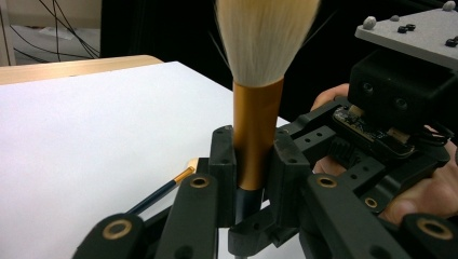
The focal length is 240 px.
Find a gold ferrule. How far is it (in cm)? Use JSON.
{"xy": [256, 99], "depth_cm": 7.7}
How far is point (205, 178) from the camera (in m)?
0.07
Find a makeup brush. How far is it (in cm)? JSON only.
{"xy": [265, 25], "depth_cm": 6.3}
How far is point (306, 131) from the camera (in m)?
0.15
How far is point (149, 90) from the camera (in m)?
0.45
